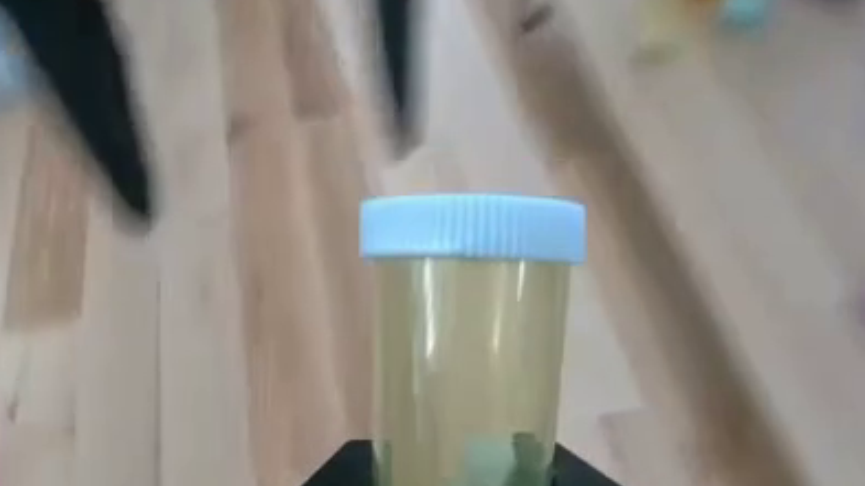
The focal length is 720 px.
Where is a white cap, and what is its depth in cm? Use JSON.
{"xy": [443, 225], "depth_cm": 7.7}
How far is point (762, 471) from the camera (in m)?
0.291
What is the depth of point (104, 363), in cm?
36.6
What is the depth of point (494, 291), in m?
0.078
